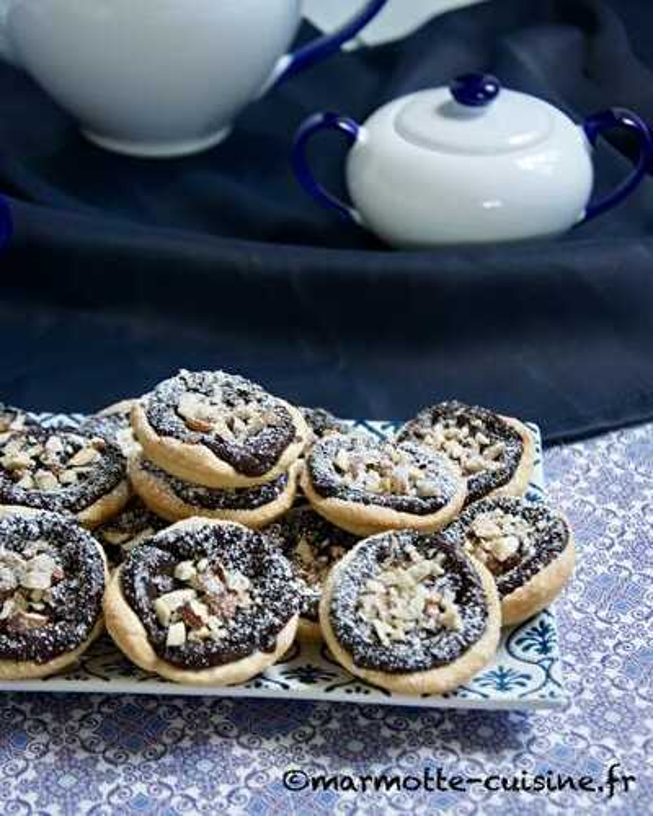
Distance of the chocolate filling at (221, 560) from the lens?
~76.0 cm.

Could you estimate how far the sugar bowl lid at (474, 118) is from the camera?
~97.8 cm.

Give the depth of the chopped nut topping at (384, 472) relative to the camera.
~79.7 cm.

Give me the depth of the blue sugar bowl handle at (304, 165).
~100.4 cm.

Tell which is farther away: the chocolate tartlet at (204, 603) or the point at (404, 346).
The point at (404, 346).

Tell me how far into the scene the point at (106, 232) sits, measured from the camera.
~96.8 cm.

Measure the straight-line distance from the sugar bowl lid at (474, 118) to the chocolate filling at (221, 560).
~29.8 cm.

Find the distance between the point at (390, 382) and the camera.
~94.2 cm.

